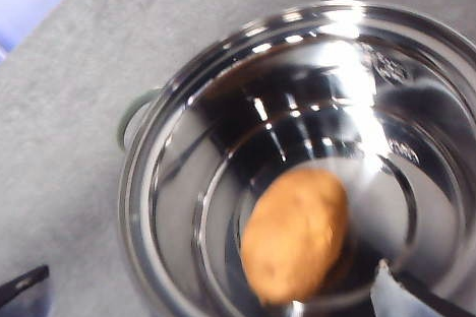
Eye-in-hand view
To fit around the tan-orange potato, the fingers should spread 2.6 inches.
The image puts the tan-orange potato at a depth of 11.0 inches.
